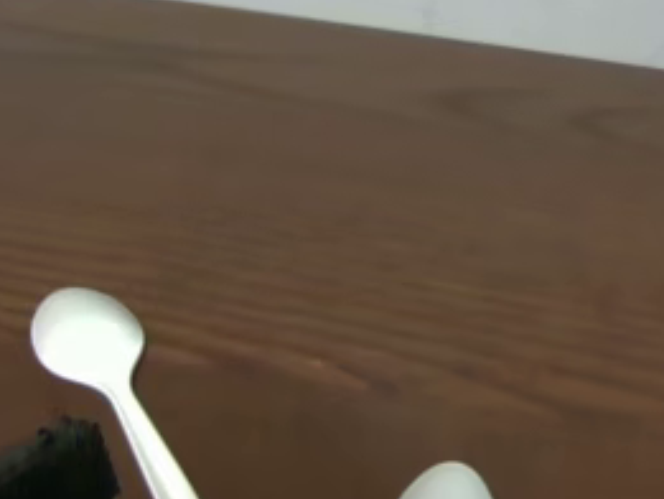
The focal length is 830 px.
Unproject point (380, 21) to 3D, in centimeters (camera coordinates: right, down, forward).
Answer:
(3.6, -16.9, 60.7)

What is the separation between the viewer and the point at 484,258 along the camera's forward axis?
0.400m

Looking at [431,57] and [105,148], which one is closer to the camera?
[105,148]

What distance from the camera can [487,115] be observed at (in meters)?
0.517

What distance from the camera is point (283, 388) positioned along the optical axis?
33.5 centimetres

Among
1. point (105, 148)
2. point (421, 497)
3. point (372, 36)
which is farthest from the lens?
point (372, 36)

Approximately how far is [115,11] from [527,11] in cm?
29.6

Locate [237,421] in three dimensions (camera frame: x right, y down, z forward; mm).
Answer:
(-32, 62, 323)

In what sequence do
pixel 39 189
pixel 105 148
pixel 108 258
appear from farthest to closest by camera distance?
pixel 105 148, pixel 39 189, pixel 108 258

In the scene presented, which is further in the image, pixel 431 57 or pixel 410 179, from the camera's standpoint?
pixel 431 57

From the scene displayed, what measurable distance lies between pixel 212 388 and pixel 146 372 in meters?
0.027

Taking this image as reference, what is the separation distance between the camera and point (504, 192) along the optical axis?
448mm

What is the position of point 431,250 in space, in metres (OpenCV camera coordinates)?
(0.049, 0.000, 0.405)

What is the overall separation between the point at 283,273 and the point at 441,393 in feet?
0.320

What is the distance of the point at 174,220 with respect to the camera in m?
0.420

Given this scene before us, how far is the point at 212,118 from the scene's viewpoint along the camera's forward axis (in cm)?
50.1

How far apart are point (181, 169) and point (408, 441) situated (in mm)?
212

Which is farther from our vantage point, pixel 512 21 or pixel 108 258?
pixel 512 21

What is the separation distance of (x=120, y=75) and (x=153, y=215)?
0.513ft

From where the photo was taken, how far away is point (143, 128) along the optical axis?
48.8 centimetres

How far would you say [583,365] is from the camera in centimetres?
34.4

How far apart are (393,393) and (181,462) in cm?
8.1

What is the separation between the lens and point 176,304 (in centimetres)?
37.3
